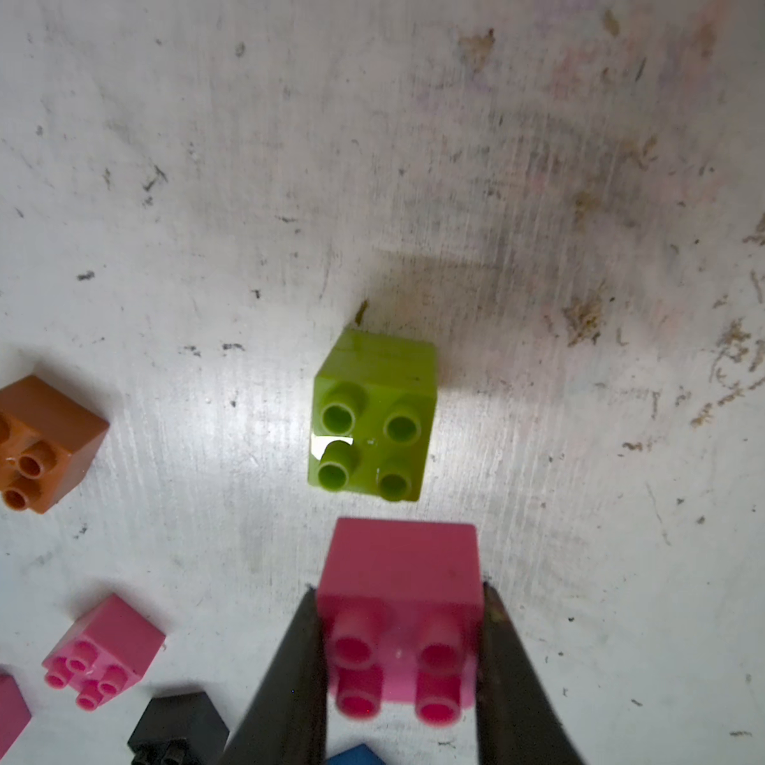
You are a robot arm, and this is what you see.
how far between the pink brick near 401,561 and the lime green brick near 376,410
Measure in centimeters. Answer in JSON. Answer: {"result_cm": 3.6}
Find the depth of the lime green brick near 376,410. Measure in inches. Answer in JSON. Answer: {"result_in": 4.4}
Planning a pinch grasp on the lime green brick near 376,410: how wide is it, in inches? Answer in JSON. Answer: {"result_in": 1.3}
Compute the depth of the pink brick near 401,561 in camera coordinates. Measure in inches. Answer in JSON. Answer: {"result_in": 3.6}
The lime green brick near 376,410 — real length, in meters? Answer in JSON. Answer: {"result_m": 0.047}
